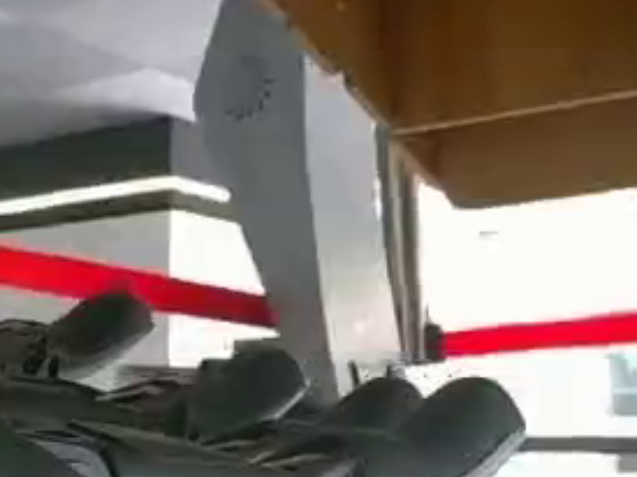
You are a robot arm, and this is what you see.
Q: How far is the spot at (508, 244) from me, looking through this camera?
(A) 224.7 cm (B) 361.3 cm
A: B
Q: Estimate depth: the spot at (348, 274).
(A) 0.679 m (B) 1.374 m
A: B
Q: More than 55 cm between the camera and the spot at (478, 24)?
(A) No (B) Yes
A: A
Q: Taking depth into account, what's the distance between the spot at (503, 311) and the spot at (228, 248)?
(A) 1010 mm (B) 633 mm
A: A
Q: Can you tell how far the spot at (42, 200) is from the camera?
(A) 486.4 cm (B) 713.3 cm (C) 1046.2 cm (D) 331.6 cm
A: D
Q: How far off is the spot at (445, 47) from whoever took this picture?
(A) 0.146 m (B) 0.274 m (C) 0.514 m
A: B
